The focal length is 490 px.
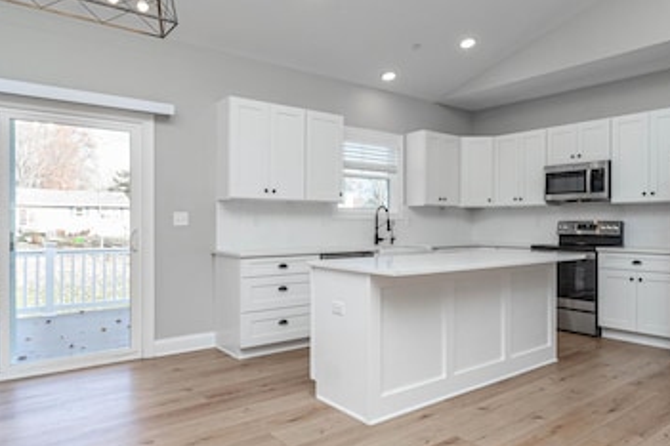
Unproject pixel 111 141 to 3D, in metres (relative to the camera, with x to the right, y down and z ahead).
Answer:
(-1.83, -0.69, 4.41)

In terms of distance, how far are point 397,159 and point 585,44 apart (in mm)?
2405

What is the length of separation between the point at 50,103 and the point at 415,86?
144 inches

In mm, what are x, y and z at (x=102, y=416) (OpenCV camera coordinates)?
(-1358, 1157, 3141)

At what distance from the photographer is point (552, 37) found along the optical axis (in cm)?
478

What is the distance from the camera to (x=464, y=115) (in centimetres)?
673

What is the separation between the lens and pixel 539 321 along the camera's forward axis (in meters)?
3.78

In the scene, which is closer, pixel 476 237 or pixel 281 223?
pixel 281 223

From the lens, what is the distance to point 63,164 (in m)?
4.23

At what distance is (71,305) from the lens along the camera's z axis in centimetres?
442

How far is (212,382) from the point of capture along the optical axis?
3725 millimetres

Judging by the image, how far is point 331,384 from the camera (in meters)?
3.16

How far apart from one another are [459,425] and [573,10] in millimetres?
3975

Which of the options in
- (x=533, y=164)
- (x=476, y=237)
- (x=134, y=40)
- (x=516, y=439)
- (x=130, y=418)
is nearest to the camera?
(x=516, y=439)

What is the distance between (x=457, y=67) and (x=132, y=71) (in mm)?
3281

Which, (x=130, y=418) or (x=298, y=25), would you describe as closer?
(x=130, y=418)

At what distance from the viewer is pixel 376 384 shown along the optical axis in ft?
9.30

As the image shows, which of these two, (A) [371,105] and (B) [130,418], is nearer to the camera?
(B) [130,418]

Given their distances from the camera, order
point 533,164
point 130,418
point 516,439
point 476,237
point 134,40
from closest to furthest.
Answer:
point 516,439, point 130,418, point 134,40, point 533,164, point 476,237

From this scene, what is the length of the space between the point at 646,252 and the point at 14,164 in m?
5.37

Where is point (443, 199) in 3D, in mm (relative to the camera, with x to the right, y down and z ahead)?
(1398, -301, 6020)

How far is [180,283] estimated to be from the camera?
4.61 m

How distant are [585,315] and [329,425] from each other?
10.7 feet
